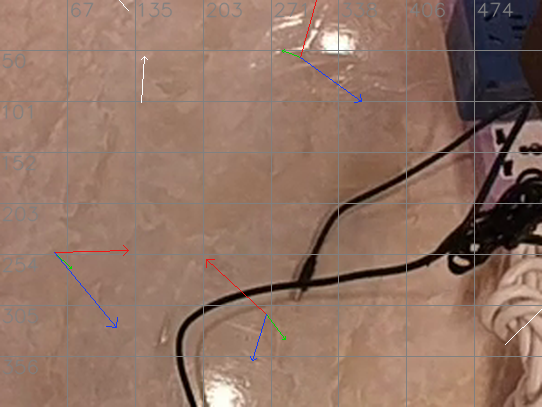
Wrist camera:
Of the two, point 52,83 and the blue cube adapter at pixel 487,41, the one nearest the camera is the blue cube adapter at pixel 487,41.
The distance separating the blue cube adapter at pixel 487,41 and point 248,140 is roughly 6.4 in.
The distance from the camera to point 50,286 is 15.6 in.
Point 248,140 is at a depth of 16.1 in.
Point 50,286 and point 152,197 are 3.5 in apart.
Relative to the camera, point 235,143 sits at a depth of 16.1 in.
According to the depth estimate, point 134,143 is 16.4 in from the camera.
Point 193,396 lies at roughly 14.4 in from the camera.
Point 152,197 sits 16.0 in from the camera.
